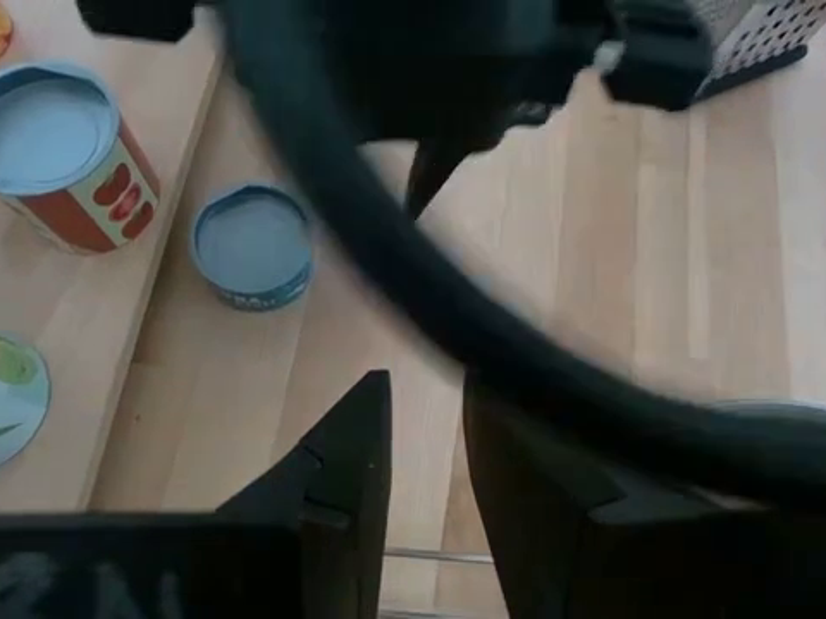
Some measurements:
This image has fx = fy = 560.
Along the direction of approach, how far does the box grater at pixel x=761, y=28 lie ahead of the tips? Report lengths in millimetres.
278 mm
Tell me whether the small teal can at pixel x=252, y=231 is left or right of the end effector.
left
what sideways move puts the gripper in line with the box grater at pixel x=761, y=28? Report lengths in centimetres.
22.2 cm right
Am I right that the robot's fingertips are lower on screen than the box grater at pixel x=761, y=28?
yep
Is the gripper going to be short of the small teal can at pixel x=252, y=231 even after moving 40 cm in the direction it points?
nope
